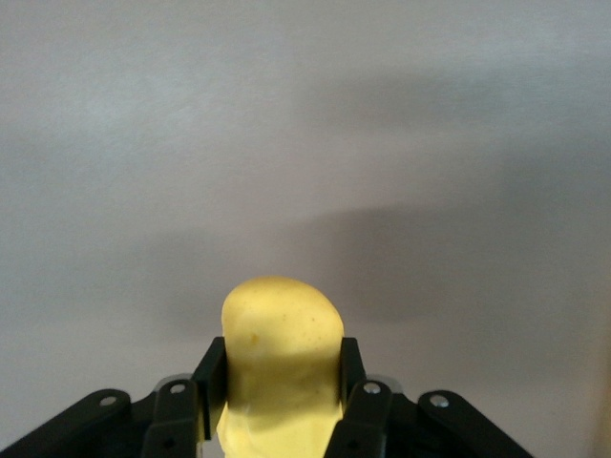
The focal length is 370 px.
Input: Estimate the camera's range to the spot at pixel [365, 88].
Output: 9.3 inches
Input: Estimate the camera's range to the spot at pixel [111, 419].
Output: 4.0 inches
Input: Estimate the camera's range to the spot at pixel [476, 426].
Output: 3.8 inches
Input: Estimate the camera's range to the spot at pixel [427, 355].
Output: 11.7 inches
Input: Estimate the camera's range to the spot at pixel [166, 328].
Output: 11.8 inches
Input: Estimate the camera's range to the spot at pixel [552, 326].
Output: 11.3 inches
